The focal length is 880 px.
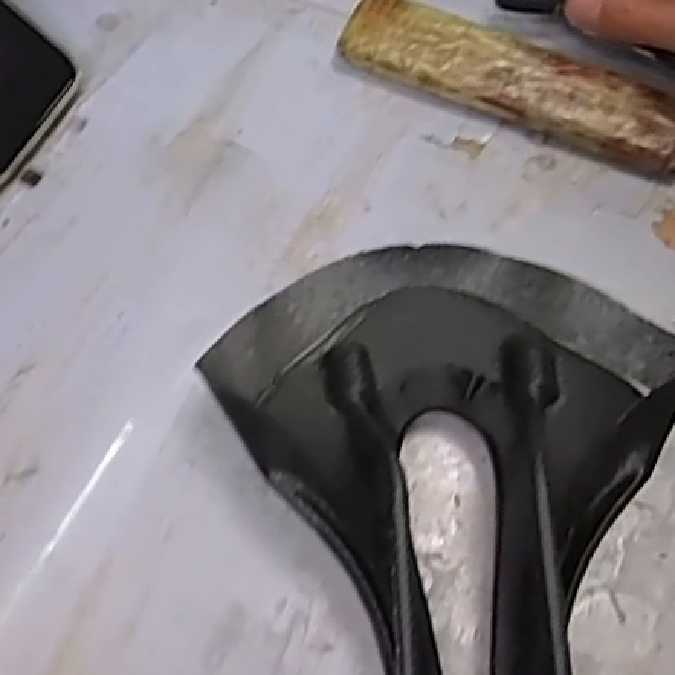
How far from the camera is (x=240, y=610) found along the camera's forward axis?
1.013ft

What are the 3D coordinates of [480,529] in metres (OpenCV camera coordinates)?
(0.051, 0.070, 0.324)

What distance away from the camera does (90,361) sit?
34.5cm

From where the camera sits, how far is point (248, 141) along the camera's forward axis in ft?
1.282

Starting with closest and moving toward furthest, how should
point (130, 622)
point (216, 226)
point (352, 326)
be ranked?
point (130, 622) → point (352, 326) → point (216, 226)

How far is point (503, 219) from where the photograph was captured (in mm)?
379

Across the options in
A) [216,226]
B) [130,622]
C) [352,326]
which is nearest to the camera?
[130,622]

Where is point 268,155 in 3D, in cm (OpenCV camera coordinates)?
(-3.1, -8.1, 38.8)

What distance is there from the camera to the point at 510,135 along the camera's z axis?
15.57 inches

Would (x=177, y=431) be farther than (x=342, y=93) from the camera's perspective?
No

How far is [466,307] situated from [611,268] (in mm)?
72

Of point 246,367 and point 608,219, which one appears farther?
point 608,219

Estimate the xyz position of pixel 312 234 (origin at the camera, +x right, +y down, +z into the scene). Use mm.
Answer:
(-11, -44, 374)

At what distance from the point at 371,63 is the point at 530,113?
74mm

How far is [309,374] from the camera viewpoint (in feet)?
1.061

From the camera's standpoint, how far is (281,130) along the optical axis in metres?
0.395

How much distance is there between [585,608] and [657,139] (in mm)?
196

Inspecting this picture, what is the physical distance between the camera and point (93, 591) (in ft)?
1.013

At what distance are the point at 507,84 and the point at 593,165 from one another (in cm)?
5.1

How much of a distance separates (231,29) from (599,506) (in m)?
0.277

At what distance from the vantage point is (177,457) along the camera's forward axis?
1.081 ft

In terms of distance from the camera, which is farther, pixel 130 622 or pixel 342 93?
pixel 342 93

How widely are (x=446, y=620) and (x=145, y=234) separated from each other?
195 millimetres
